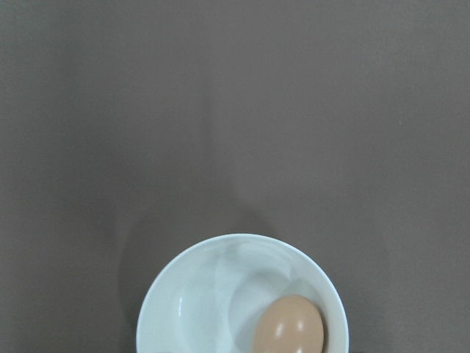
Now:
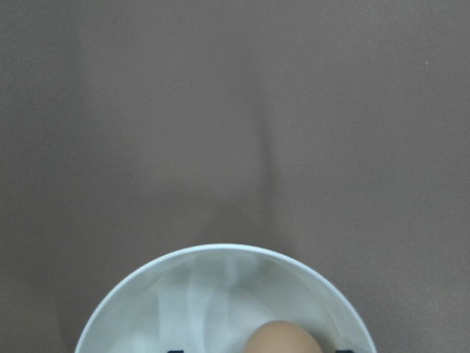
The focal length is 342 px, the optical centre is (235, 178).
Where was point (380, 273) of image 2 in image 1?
[355, 270]
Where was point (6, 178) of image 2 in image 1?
[90, 178]
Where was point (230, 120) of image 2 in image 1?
[256, 150]
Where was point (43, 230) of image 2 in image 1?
[113, 218]
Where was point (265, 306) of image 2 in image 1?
[270, 286]
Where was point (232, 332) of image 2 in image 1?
[245, 303]
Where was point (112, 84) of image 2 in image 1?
[173, 118]
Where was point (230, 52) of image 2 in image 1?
[260, 102]
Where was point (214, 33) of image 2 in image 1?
[249, 87]
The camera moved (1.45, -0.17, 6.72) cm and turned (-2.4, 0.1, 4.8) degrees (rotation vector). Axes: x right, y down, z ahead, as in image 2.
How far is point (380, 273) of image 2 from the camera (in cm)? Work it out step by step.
Same point in image 1: (355, 270)
Lens distortion: small
Without the rotation = (355, 270) rotated by (2.4, -0.1, -4.8) degrees = (360, 245)
Parallax in y = 245 - 273 = -28 px
Pixels from centre = 245 - 178 = 67 px
Depth = (focal length * move down - pixels from centre * move ahead) / parallax = (342 * (-0.17) - 67 * 6.72) / (-28) = (-58.14 - 450.24) / (-28) = -508.38 / (-28) = 18.2 cm
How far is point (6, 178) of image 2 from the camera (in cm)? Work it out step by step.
Same point in image 1: (90, 178)
Lens distortion: small
Without the rotation = (90, 178) rotated by (2.4, -0.1, -4.8) degrees = (89, 176)
Parallax in x = 89 - 6 = 83 px
Pixels from centre = 89 - 235 = -146 px
Depth = (focal length * move right - pixels from centre * move ahead) / parallax = (342 * 1.45 - (-146) * 6.72) / 83 = (495.9 - (-981.12)) / 83 = 1477.02 / 83 = 17.8 cm
